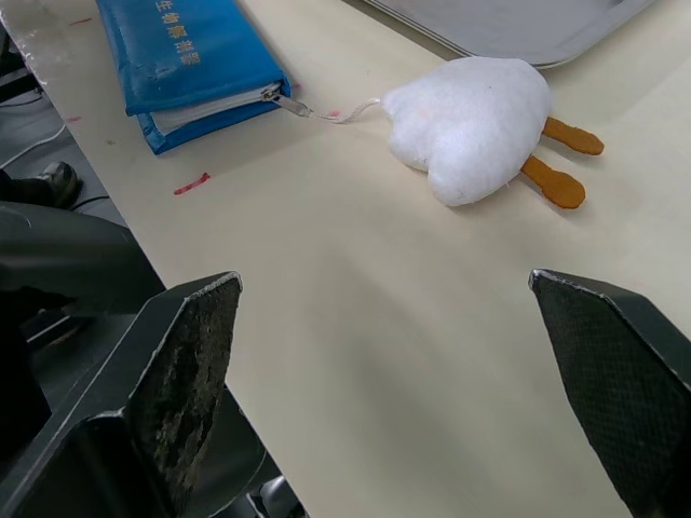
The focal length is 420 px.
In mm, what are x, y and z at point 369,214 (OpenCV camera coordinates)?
(14, -19, 199)

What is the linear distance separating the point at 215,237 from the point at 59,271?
28.8 cm

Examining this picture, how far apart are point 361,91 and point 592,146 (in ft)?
0.418

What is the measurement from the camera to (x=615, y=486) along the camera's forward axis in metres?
0.071

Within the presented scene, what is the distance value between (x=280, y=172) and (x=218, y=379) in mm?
151

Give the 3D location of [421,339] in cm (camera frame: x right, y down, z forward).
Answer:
(3.2, 3.3, 16.6)

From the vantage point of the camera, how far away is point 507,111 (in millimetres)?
175

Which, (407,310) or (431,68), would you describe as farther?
(431,68)

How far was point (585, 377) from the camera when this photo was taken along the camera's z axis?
79 mm

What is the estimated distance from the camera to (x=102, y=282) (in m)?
0.434

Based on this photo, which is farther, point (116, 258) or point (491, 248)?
point (116, 258)

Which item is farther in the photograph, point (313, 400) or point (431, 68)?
point (431, 68)

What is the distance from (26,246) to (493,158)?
15.68 inches

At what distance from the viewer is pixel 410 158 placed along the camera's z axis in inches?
8.06

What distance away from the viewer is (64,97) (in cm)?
26.2

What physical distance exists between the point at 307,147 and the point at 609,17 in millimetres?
217

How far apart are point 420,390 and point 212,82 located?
18.7 centimetres

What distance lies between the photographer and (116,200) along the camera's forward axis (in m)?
0.214

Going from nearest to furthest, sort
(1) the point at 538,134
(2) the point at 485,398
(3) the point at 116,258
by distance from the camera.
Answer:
(2) the point at 485,398
(1) the point at 538,134
(3) the point at 116,258

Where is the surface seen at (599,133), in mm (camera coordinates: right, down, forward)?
(136, -63, 217)

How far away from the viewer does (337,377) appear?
0.160 meters

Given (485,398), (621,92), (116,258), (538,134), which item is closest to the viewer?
(485,398)

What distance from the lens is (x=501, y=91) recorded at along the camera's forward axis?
179 mm
